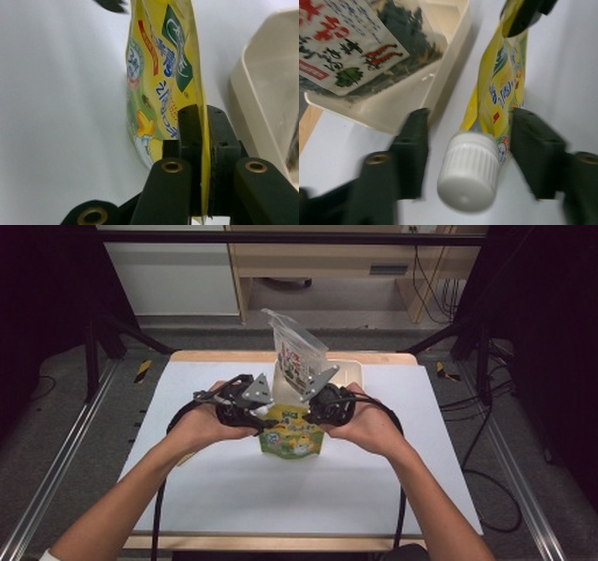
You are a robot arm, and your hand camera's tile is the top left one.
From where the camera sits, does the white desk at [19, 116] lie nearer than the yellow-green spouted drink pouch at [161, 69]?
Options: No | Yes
No

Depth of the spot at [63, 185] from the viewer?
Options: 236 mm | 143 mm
236 mm

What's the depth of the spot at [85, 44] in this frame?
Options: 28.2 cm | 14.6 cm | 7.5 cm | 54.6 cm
28.2 cm

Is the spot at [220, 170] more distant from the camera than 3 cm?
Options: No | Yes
Yes

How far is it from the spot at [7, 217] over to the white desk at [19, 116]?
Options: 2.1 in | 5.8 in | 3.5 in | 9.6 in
3.5 in

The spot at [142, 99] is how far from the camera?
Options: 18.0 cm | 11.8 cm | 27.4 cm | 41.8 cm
18.0 cm

